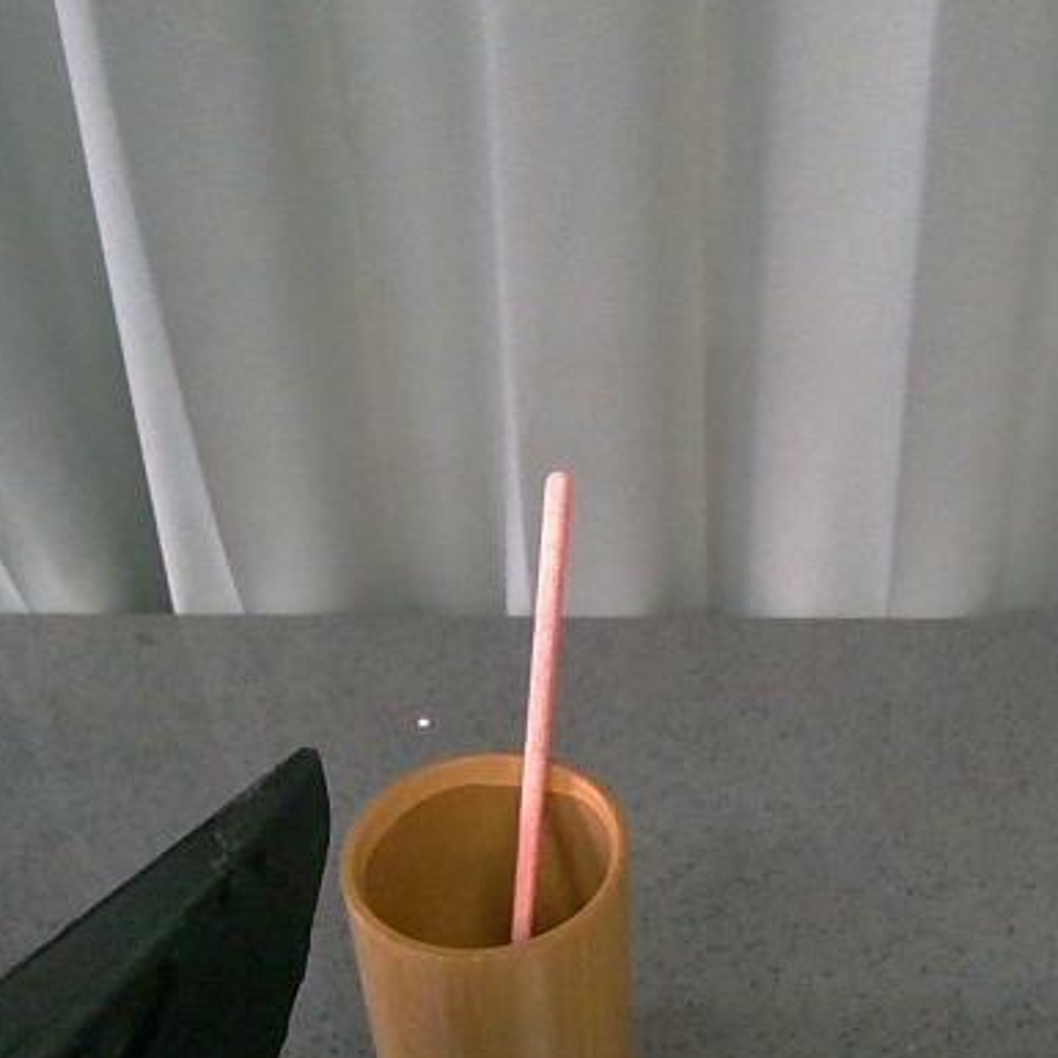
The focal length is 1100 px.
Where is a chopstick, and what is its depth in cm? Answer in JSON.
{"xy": [539, 691], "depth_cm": 32.2}
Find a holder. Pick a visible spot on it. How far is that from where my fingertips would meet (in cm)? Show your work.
Where the fingertips would meet: at (750, 782), depth ≈ 10.0 cm
Holder: at (487, 963), depth ≈ 27.6 cm
Ahead = object depth − fingertip depth = 27.6 − 10.0 = 17.6 cm
Right of the fingertips ≈ -5.2 cm
Down from the fingertips ≈ 8.5 cm
Straight-line distance = √(ahead² + right² + down²) = √(17.6² + (-5.2)² + 8.5²) = 20.2 cm
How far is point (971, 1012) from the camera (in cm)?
40.6
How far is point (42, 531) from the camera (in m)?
0.62
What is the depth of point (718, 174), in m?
0.54
